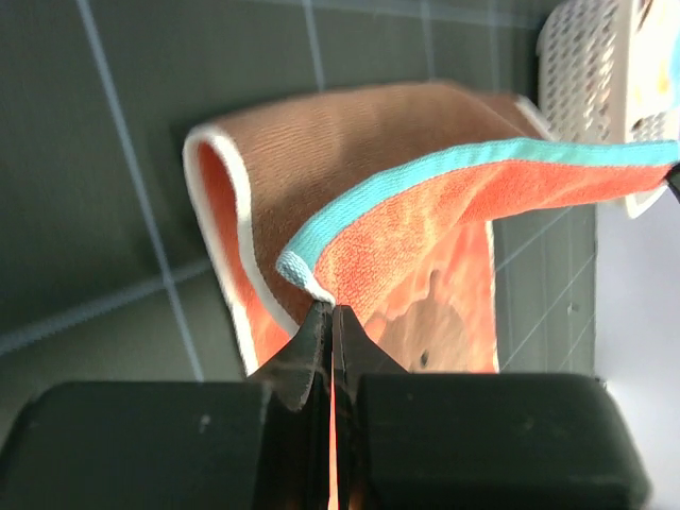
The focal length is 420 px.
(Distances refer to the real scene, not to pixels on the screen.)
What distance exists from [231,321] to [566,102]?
38.0cm

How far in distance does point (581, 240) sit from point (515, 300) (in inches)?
9.78

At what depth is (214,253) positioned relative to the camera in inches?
6.92

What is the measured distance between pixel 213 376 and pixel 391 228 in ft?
0.337

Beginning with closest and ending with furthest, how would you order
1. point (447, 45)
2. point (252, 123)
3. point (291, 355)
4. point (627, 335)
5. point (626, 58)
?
point (291, 355) → point (252, 123) → point (447, 45) → point (626, 58) → point (627, 335)

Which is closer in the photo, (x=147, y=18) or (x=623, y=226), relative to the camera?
(x=147, y=18)

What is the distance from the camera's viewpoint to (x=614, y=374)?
808 mm

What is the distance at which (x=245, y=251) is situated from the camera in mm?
159

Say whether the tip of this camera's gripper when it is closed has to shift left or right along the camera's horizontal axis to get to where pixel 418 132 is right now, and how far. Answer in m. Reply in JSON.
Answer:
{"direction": "right", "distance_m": 0.043}

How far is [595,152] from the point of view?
0.214 m

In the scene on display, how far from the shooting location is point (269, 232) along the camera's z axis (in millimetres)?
163

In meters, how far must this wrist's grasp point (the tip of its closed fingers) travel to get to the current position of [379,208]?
0.053

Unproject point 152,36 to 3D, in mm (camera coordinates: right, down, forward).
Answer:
(-70, -82, 153)

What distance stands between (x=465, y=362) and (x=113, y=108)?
1.005 ft

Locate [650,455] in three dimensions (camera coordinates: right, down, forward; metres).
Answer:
(0.616, 0.394, 0.821)

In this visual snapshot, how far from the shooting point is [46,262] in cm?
13.5

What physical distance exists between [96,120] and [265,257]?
0.075m

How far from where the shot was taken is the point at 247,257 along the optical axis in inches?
6.25

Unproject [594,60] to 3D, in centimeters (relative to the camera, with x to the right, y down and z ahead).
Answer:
(22.5, -17.5, 36.6)

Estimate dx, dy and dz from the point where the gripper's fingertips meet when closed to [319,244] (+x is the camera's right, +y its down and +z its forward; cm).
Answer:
(-0.5, -2.3, 0.3)

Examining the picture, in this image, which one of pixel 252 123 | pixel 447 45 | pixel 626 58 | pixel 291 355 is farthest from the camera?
pixel 626 58

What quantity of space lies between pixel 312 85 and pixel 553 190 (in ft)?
0.460

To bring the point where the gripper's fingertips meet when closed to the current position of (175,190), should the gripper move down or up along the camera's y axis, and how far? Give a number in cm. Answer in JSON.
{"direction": "up", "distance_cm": 4.5}

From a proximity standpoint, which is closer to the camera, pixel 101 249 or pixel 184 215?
pixel 101 249

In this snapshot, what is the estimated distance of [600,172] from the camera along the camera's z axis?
0.728 ft

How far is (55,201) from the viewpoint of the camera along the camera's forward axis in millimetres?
135
